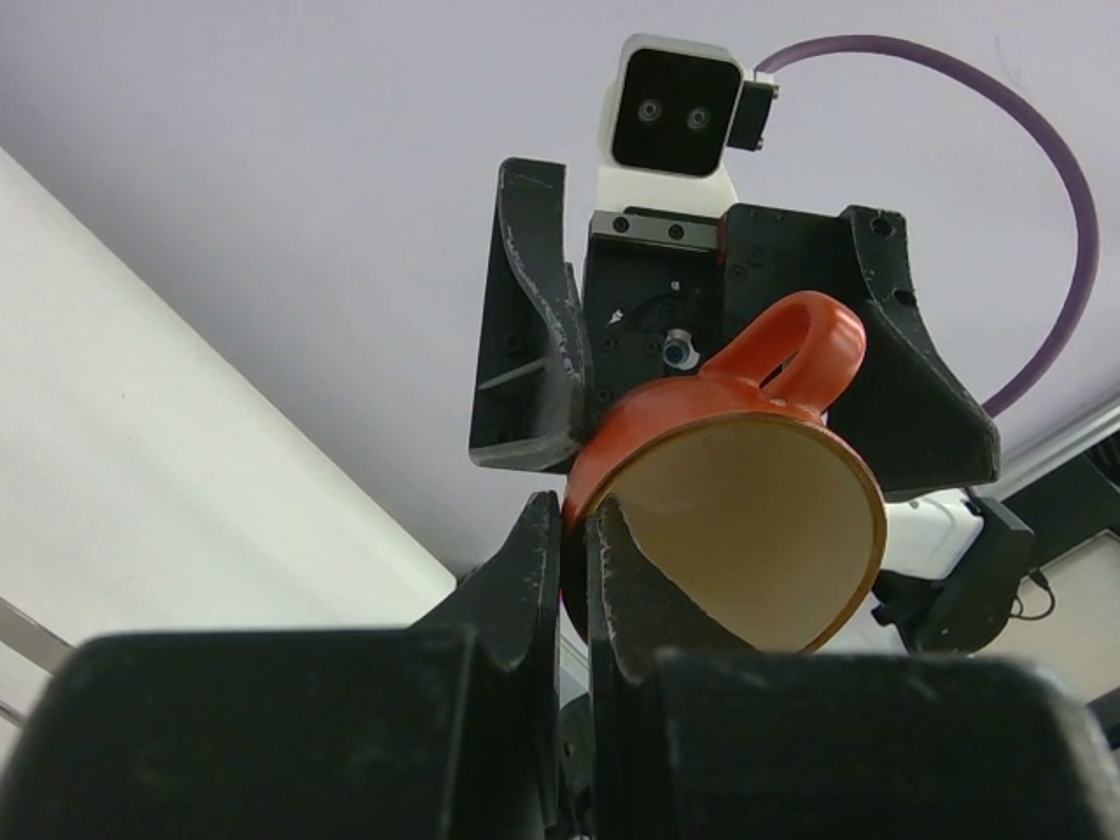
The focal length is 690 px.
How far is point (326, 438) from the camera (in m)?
0.72
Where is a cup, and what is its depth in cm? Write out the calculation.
Pixel: (748, 503)
Opposite edges: (573, 466), (871, 473)
Size in the image = sqrt((871 - 573)^2 + (473 - 466)^2) = 298 px
True size ≈ 5.7 cm
Depth = focal length * true size / size in the image = 690 * 5.7 / 298 = 13.2 cm
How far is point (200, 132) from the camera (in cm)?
60.1
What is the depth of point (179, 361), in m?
0.56
